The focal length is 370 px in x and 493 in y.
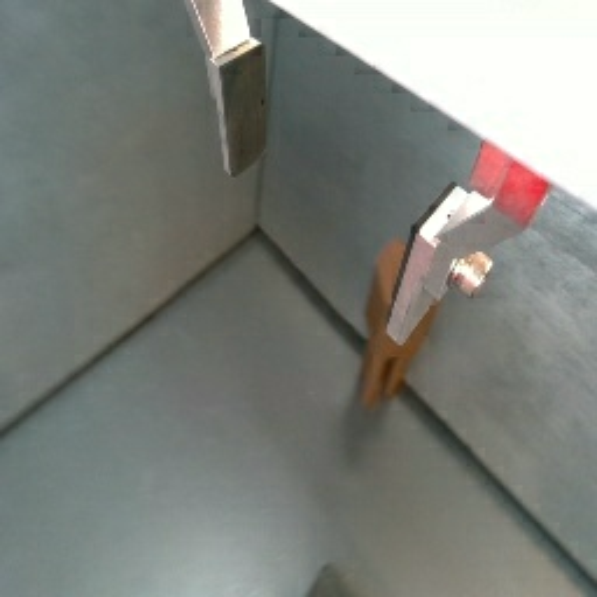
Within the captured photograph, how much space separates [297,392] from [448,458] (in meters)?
0.12

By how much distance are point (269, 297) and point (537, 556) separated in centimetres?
24.1

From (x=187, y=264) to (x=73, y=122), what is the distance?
11.9 cm

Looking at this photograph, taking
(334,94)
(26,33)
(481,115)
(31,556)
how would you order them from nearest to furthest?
(481,115) < (31,556) < (26,33) < (334,94)

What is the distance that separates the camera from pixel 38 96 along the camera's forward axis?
266mm

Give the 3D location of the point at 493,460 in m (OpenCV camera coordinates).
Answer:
(0.139, 0.083, 0.250)

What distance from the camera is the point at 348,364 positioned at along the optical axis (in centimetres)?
30.1

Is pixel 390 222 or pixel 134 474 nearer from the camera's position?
pixel 134 474

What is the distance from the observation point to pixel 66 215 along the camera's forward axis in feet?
0.91

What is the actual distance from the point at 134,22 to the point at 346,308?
0.25m

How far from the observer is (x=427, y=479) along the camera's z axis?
25.8 cm

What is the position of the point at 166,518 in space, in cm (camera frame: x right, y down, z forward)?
(-8.3, 10.9, 24.3)

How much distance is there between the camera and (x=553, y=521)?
0.762 feet

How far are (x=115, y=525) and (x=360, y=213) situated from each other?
251 millimetres

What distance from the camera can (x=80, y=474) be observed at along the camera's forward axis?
254 mm

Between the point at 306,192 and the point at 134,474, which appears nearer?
the point at 134,474

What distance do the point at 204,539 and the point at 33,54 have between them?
0.934ft

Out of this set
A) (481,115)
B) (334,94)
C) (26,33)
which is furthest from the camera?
(334,94)

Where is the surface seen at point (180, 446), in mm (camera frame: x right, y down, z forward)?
(-81, 80, 266)

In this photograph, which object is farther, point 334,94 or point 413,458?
point 334,94

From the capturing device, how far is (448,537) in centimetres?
24.1

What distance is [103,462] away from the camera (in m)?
0.26

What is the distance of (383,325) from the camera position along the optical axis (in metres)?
0.22
